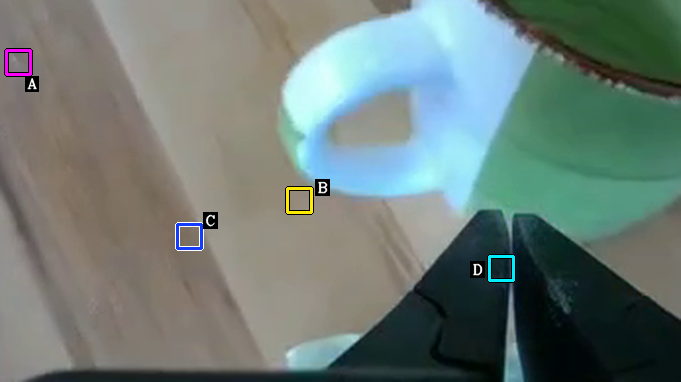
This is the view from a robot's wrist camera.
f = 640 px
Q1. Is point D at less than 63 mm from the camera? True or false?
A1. False.

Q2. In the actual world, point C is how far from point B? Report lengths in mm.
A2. 32 mm.

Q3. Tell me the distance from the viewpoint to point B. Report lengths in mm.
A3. 200 mm.

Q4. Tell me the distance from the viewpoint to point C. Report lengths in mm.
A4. 195 mm.

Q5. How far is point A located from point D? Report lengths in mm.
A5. 193 mm.

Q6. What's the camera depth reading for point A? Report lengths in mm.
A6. 222 mm.

